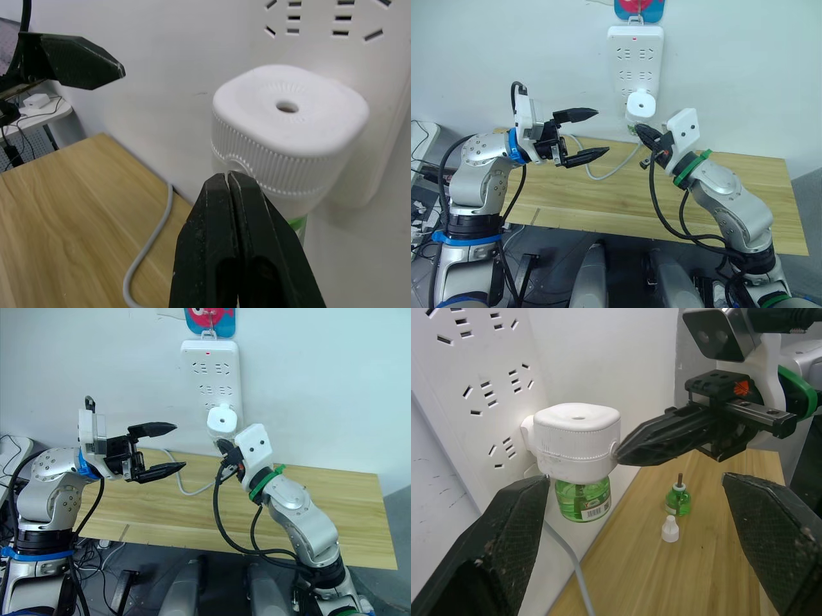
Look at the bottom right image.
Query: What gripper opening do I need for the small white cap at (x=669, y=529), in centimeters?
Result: about 2.4 cm
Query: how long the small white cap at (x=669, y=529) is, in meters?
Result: about 0.042 m
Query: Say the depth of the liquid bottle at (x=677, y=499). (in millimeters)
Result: about 413 mm
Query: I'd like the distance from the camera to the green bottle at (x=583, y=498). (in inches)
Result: about 7.3 in
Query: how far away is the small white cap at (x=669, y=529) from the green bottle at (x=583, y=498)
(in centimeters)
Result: about 22.5 cm
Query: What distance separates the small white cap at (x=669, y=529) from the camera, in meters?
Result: about 0.372 m
